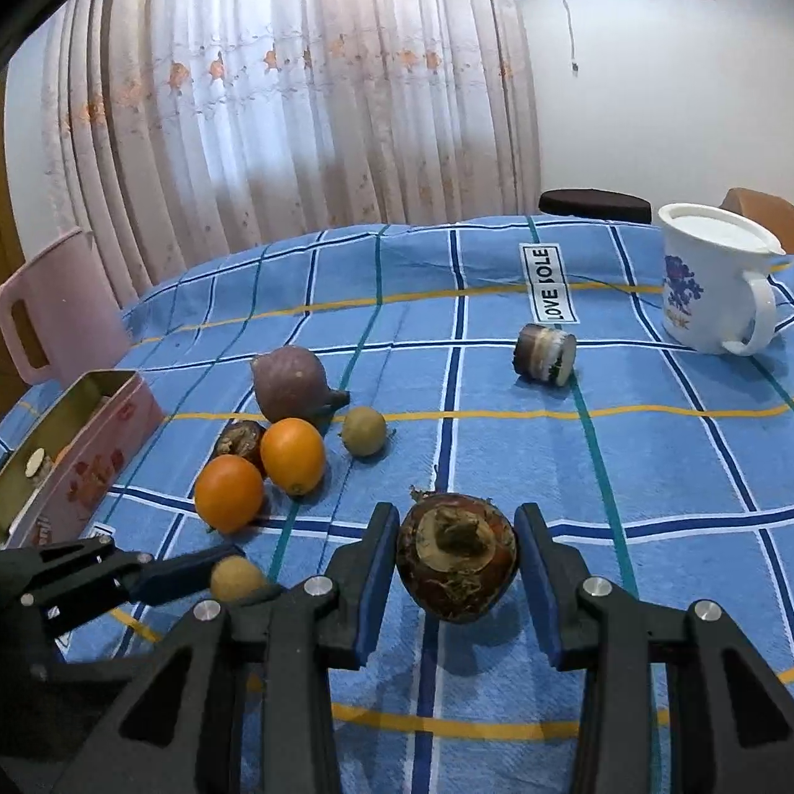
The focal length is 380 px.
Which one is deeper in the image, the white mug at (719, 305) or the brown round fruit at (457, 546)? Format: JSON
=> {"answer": "white mug"}
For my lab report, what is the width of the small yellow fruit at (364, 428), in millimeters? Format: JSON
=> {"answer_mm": 23}
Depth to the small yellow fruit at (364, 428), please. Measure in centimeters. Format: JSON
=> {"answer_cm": 19.2}
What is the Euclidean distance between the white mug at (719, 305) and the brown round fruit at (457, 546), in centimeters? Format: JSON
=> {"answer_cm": 24.3}
